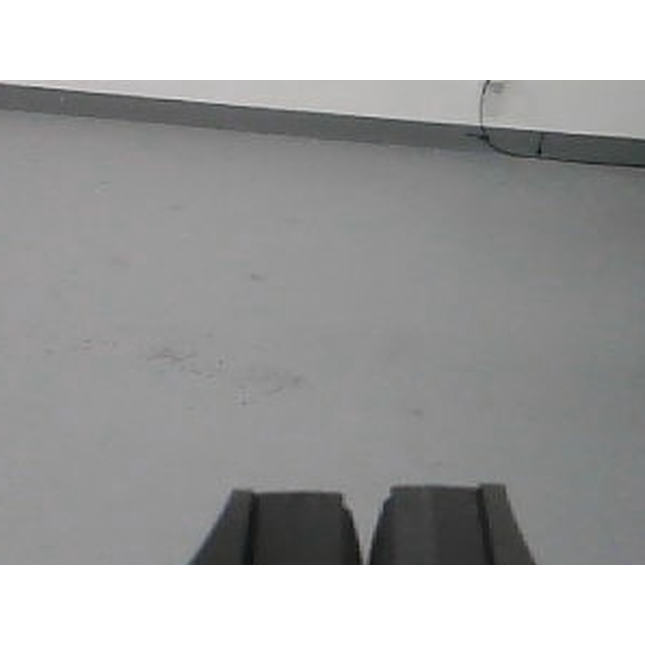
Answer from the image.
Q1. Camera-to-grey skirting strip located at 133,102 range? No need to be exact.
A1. around 13 feet

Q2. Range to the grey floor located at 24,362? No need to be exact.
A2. around 7 feet

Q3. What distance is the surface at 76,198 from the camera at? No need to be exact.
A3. around 10 feet

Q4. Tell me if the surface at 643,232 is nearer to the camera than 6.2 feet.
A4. nope

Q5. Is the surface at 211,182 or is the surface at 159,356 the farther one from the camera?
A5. the surface at 211,182

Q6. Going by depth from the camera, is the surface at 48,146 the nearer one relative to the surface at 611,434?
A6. nope

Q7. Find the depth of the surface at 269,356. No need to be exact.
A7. around 7 feet

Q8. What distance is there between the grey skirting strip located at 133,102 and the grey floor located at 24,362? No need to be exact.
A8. around 7 feet

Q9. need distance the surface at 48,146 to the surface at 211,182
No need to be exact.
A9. around 2 feet

